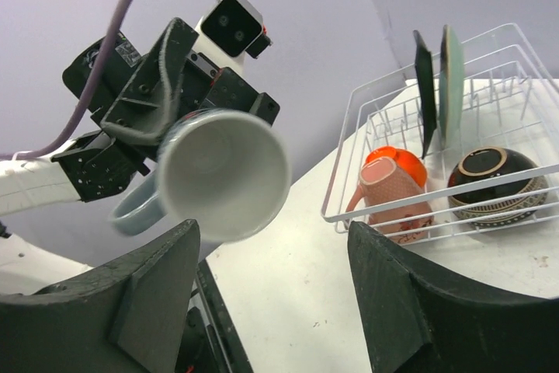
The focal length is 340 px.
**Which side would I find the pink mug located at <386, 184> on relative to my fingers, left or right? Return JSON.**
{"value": "right"}

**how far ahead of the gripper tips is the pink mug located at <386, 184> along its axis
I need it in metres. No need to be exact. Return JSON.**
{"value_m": 0.19}

